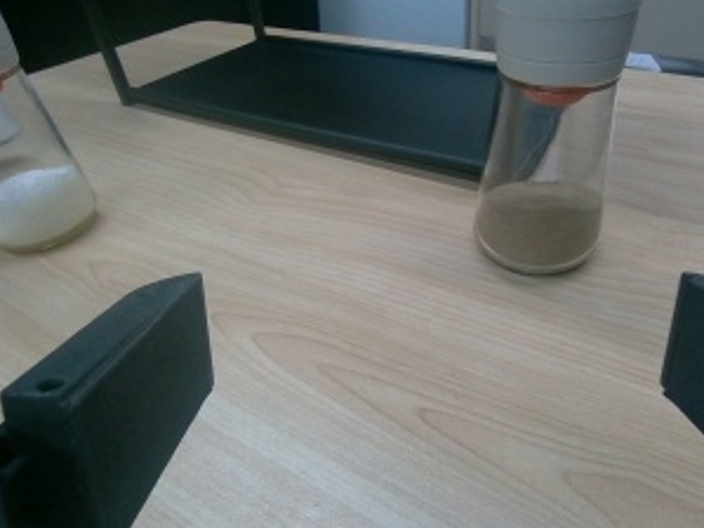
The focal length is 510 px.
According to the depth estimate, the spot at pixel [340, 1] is 187.4 centimetres from the camera.
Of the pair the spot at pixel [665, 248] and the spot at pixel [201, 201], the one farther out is the spot at pixel [201, 201].
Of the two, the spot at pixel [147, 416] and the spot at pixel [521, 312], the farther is the spot at pixel [521, 312].
